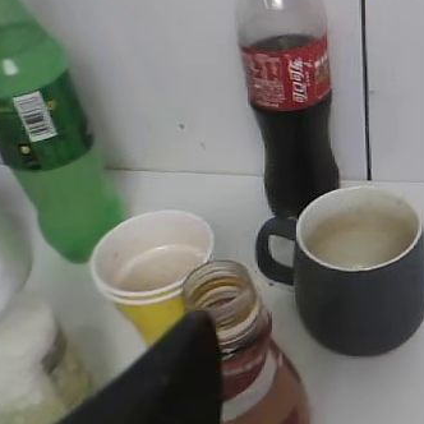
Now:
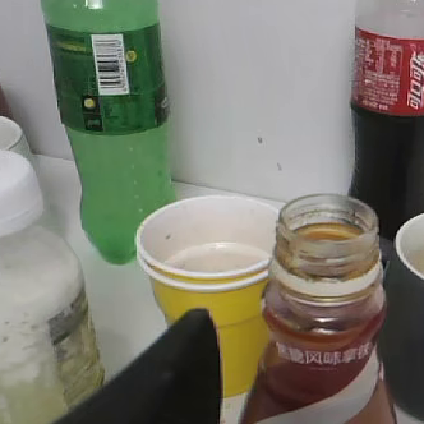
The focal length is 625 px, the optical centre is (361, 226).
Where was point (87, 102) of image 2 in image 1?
[23, 149]
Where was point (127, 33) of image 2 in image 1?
[43, 88]
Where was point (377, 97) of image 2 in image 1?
[268, 98]
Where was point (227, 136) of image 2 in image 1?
[152, 126]
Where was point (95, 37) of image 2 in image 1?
[16, 99]
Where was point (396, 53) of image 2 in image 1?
[275, 63]
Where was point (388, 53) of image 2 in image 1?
[268, 64]
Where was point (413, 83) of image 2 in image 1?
[294, 84]
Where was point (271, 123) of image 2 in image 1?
[187, 111]
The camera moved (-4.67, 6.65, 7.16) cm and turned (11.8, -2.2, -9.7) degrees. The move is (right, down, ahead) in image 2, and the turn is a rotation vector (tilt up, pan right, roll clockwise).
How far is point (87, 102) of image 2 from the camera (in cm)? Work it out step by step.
In image 1: (23, 149)
Lens distortion: small
Without the rotation = (23, 149) rotated by (-11.8, 2.2, 9.7) degrees = (64, 226)
Disparity in y = 226 − 102 = 124 px
Pixels from centre = 226 − 226 = 0 px
Depth = (focal length × move down − pixels from centre × move ahead) / disparity = (625 × 6.65 − 0 × 7.16) / 124 = (4156.25 − 0) / 124 = 4156.25 / 124 = 33.5 cm
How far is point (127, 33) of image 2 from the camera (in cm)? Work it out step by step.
In image 1: (43, 88)
Lens distortion: small
Without the rotation = (43, 88) rotated by (-11.8, 2.2, 9.7) degrees = (98, 173)
Disparity in y = 173 − 33 = 140 px
Pixels from centre = 173 − 226 = -53 px
Depth = (focal length × move down − pixels from centre × move ahead) / disparity = (625 × 6.65 − (-53) × 7.16) / 140 = (4156.25 − (-379.48)) / 140 = 4535.73 / 140 = 32.4 cm
